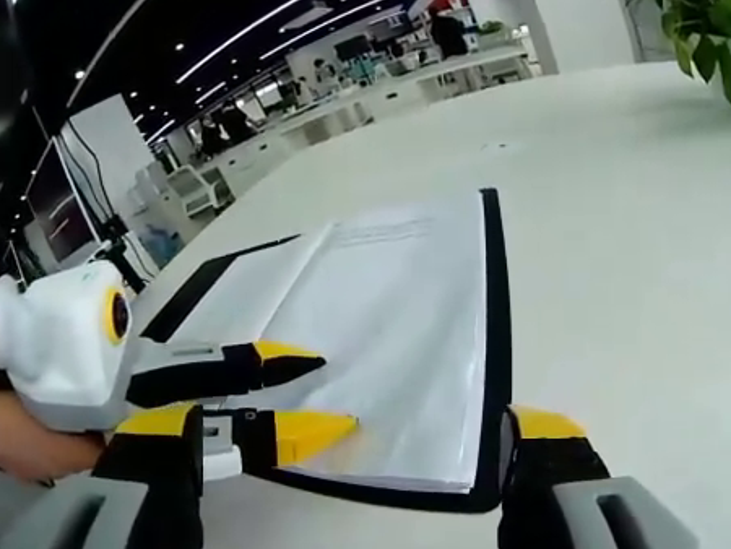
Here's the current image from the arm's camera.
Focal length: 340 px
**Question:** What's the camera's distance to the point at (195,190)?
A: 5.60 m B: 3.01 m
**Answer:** B

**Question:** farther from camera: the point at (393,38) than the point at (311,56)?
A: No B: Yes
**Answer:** A

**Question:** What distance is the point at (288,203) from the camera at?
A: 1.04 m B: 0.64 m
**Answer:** B

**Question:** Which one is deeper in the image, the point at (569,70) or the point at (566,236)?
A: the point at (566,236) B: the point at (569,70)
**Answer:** B

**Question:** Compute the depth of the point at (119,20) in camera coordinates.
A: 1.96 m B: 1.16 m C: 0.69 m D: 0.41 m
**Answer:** A

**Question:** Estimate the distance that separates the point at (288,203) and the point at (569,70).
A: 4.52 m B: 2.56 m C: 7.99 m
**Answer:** B

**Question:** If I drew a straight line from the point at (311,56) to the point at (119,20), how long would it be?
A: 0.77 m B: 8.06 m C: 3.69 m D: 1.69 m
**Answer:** C

